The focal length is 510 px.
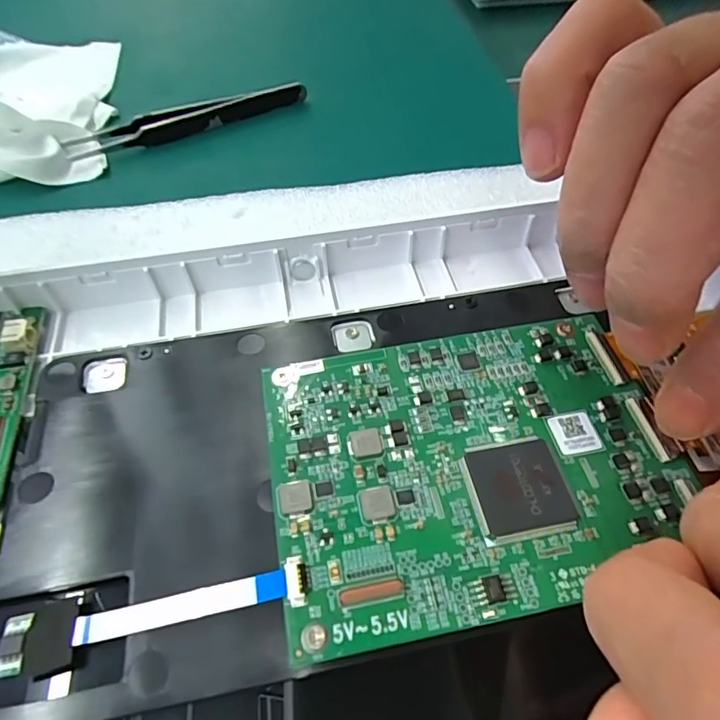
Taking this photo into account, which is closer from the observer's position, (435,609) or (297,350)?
(435,609)

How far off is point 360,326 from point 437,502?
0.060 meters

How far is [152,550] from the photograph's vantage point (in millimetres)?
113

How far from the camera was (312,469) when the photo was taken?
0.118 m

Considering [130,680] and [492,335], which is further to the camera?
[492,335]

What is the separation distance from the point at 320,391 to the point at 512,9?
0.453 m

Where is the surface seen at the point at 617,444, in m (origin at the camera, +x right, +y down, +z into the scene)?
(0.061, 0.020, 0.121)

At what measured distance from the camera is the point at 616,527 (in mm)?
110

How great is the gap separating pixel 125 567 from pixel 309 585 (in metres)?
0.041

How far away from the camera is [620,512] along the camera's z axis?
112mm

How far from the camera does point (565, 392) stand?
0.130m

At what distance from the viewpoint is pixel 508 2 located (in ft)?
1.397

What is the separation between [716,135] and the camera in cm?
8.3

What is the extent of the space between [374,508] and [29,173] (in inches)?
8.17

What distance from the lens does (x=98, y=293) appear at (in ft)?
0.519

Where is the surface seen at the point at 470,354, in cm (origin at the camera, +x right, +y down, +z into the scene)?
(3.0, -0.1, 13.7)

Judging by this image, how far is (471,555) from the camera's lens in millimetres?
106

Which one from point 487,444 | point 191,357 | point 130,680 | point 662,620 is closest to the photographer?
point 662,620

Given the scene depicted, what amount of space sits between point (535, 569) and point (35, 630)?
0.103 metres

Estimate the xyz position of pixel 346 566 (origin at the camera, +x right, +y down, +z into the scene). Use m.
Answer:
(-0.003, 0.043, 0.105)

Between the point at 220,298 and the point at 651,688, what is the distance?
0.147m

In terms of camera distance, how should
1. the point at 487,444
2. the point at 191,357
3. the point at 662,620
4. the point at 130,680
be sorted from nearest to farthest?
1. the point at 662,620
2. the point at 130,680
3. the point at 487,444
4. the point at 191,357

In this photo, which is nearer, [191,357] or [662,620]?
[662,620]
